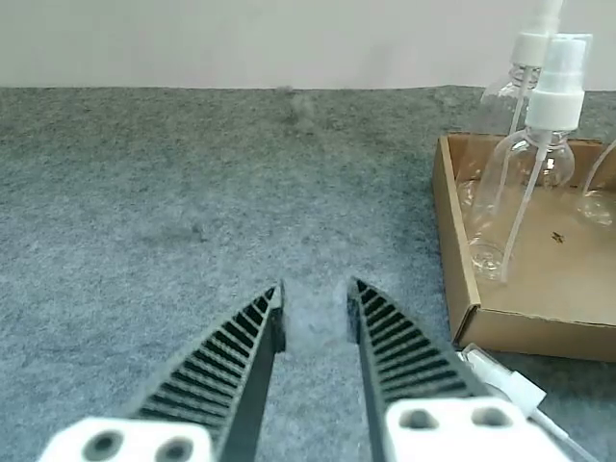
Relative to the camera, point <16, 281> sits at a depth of 27.8 cm.
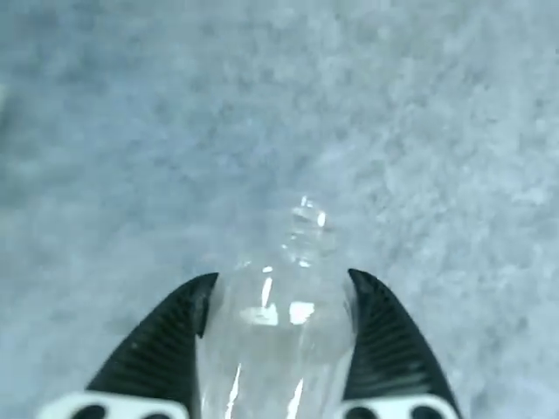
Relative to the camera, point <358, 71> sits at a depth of 11.9 cm.
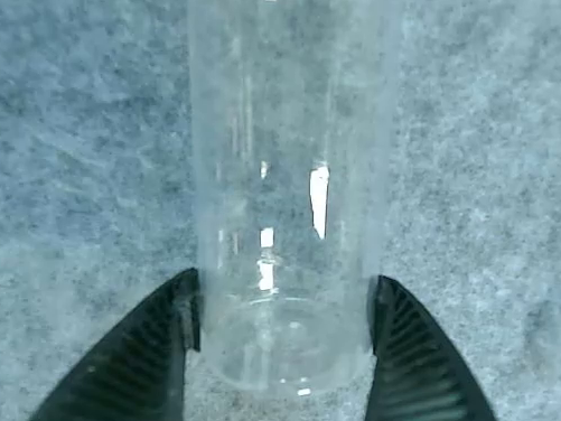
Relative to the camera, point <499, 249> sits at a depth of 13.9 cm.
